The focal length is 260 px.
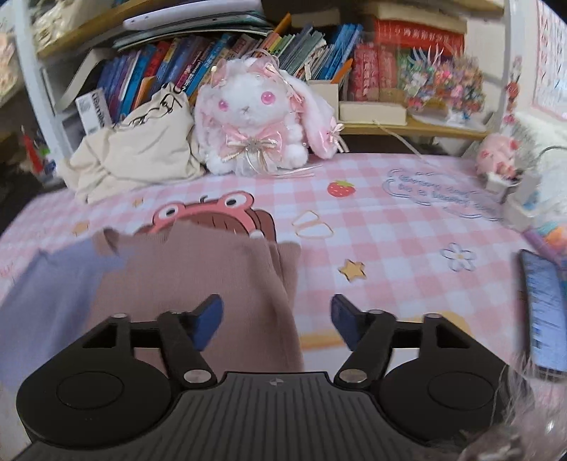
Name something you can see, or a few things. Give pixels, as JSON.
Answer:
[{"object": "phone", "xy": [546, 316]}]

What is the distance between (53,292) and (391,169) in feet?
1.674

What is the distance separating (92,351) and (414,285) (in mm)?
247

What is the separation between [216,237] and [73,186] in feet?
1.259

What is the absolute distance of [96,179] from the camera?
0.405m

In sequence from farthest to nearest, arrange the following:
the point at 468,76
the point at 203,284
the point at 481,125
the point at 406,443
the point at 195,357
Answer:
the point at 481,125 > the point at 468,76 > the point at 203,284 > the point at 195,357 > the point at 406,443

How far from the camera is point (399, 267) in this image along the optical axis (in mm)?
241

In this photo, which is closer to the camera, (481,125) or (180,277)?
(180,277)

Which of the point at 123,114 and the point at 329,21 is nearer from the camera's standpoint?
the point at 329,21

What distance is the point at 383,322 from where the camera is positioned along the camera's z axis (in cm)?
8.3

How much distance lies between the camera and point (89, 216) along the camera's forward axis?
1.220ft

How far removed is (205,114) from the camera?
1.138 ft

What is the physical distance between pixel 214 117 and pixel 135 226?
0.188m

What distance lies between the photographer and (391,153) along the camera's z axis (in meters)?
0.450

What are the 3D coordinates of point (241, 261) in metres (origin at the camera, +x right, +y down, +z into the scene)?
(-0.029, 0.023, 0.238)

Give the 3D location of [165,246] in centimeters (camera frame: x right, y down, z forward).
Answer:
(-11.8, 1.1, 27.1)

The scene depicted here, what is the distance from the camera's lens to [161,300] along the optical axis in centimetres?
21.8

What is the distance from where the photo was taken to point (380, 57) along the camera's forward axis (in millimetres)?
369
